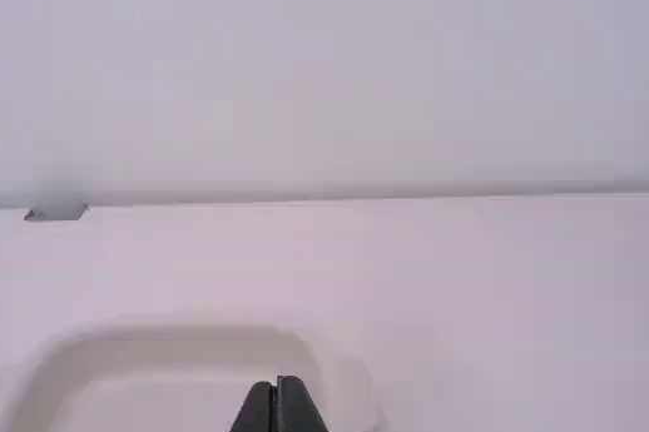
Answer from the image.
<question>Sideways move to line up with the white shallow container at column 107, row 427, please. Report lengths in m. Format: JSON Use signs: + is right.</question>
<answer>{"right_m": -0.110}</answer>
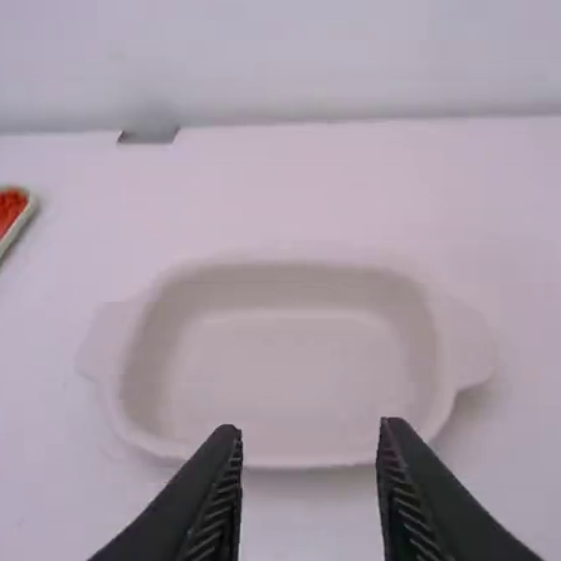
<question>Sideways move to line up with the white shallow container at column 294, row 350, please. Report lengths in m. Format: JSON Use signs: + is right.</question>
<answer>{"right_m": -0.011}</answer>
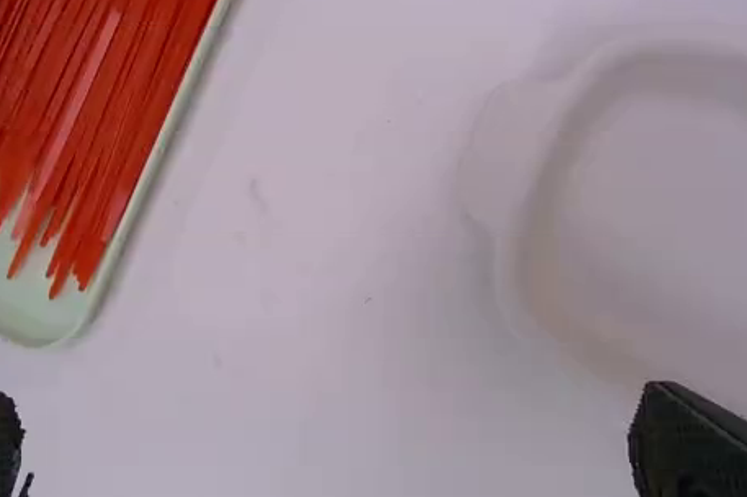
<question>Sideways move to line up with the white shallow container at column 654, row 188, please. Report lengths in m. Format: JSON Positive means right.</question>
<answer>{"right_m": 0.140}</answer>
